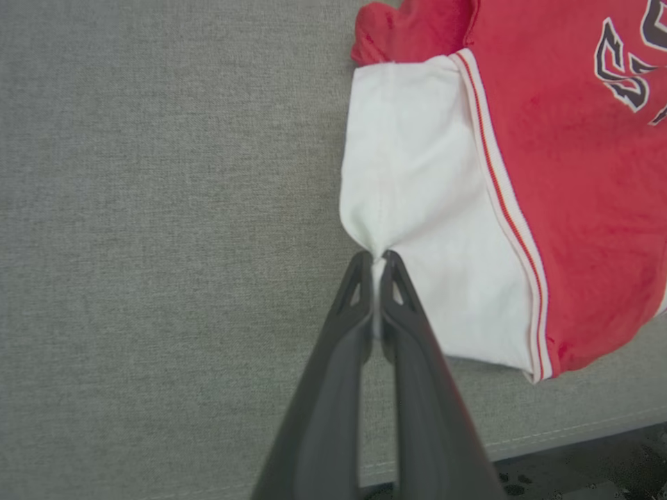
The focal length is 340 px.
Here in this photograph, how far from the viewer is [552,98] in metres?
0.177

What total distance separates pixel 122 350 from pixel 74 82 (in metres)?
0.136

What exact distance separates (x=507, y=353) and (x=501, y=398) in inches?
1.34

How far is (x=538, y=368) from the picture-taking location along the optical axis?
0.160 m

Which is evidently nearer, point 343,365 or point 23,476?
point 343,365

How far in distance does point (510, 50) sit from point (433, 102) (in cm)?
6.9

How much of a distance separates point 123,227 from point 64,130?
0.058 meters

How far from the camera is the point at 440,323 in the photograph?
0.145m

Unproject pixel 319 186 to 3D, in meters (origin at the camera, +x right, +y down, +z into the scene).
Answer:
(-0.007, -0.033, 0.175)

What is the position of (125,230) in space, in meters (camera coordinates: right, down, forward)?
(-0.097, -0.009, 0.165)

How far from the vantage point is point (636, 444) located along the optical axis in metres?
0.353

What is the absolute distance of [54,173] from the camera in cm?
16.7

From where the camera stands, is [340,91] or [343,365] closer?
[343,365]

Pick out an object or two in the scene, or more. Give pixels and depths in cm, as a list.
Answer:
- red soft-fabric T-shirt (613,194): 17.9 cm

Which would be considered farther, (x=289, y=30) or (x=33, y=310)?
(x=289, y=30)

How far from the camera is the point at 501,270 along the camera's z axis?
0.520 ft

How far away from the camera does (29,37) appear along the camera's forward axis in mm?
178

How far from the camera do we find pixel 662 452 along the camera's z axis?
1.094ft
